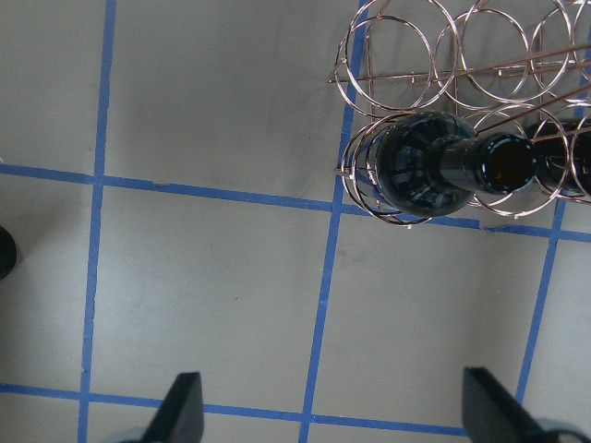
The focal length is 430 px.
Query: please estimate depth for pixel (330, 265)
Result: 45 cm
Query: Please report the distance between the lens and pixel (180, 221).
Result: 44 cm
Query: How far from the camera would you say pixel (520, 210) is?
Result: 45 cm
